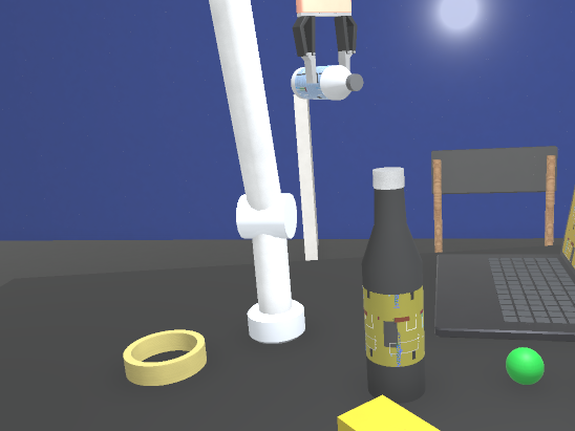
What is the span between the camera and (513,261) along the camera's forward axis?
34.33 inches

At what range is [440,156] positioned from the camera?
1.866m

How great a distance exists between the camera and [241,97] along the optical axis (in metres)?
0.598

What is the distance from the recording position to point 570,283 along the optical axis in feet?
2.486

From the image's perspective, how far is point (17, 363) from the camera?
70.0cm

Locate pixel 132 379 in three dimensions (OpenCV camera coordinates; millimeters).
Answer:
(-174, 185, 622)

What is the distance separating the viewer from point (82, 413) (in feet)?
1.872

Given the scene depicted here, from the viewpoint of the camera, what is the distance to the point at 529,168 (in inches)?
70.57

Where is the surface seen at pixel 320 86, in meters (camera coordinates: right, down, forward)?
(0.063, -0.241, 0.997)

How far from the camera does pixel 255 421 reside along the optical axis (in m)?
0.526

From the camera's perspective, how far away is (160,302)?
867 mm

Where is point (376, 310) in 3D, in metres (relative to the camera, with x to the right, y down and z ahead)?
(0.087, 0.093, 0.518)
